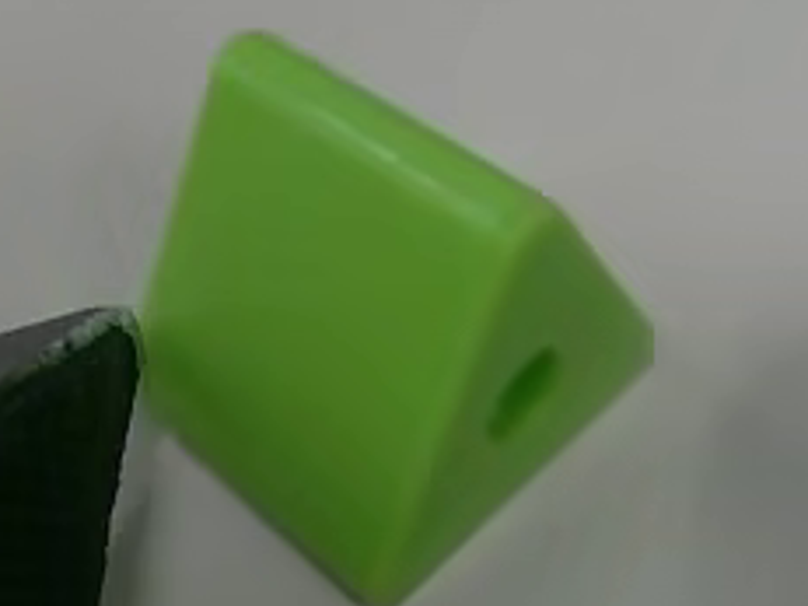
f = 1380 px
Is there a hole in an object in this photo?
Yes, there is a hole in the triangular end of the block.
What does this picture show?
A bright green triangular prism-shaped block with a hole in its end is seen against a plain grey background, with a dark gripper finger beside it at the left.
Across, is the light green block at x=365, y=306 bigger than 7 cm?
nope
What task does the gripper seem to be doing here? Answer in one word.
Grasping
